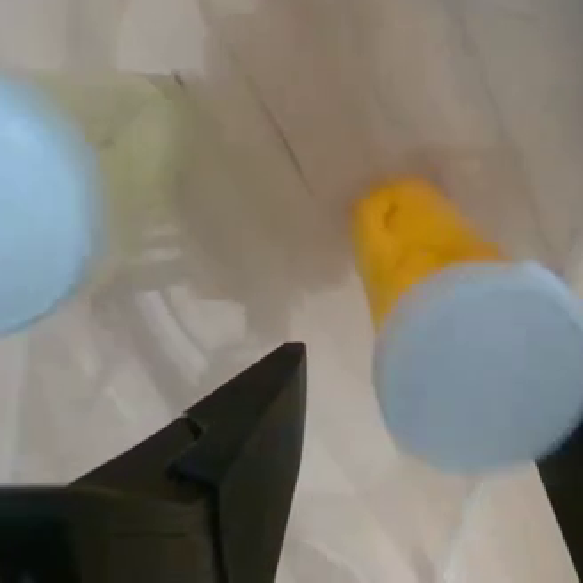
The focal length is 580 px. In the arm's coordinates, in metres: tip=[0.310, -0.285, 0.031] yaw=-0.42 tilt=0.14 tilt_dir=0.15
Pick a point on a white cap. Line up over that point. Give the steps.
White cap: at (486, 372)
Spot straight below the gripper: (421, 362)
Error right in the picture ≈ 0.001 m
Error up in the picture ≈ 0.016 m
Picture right, in the arm's axes = (cos(yaw), sin(yaw)) = (cos(-0.42), sin(-0.42)) = (0.913, -0.408)
Picture up, in the arm's axes = (-sin(yaw), cos(yaw)) = (0.408, 0.913)
Move = error right · picture right + error up · picture up = 0.001 · (0.913, -0.408) + 0.016 · (0.408, 0.913) = (0.007, 0.014) m
Goal = tip + move = (0.310, -0.285) + (0.007, 0.014) = (0.317, -0.271) m
Distance to move = √(0.007² + 0.014²) = 0.016 m
Lined up before moving (within 0.02 m)? 0.016 < 0.02, so yes
